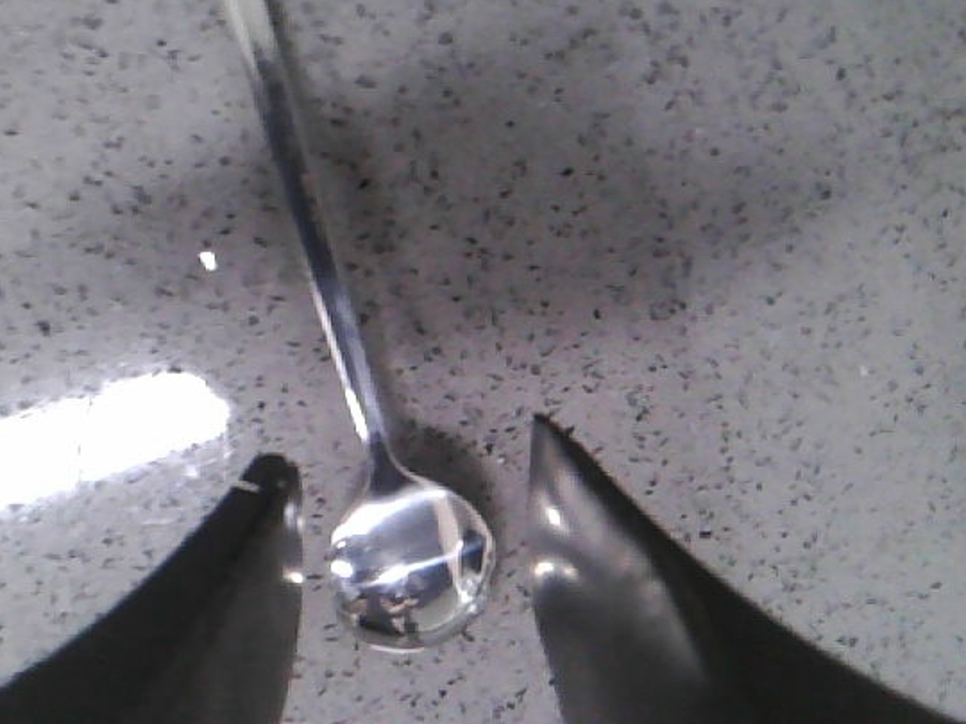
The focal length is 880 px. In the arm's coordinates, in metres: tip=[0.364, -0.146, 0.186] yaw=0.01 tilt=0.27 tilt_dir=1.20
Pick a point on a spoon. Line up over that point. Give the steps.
Spoon: at (376, 476)
Spot straight below the gripper: (387, 384)
Gap right in the picture ≈ -0.002 m
Gap up in the picture ≈ -0.021 m
Picture right, in the arm's axes = (cos(yaw), sin(yaw)) = (cos(0.01), sin(0.01)) = (1.000, 0.010)
Picture up, in the arm's axes = (-sin(yaw), cos(yaw)) = (-0.010, 1.000)
Move = gap right * picture right + gap up * picture up = -0.002 * (1.000, 0.010) + (-0.021) * (-0.010, 1.000) = (-0.002, -0.021) m
Target = tip + move = (0.364, -0.146) + (-0.002, -0.021) = (0.362, -0.167) m
Length of the move = sqrt((-0.002)^2 + (-0.021)^2) = 0.021 m
Lined up to begin with (within 0.02 m)? 0.021 >= 0.02, so no
